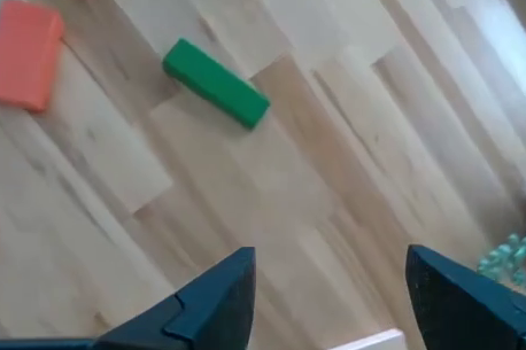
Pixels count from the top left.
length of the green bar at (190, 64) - 7.6 cm
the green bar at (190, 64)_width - 2.5 cm
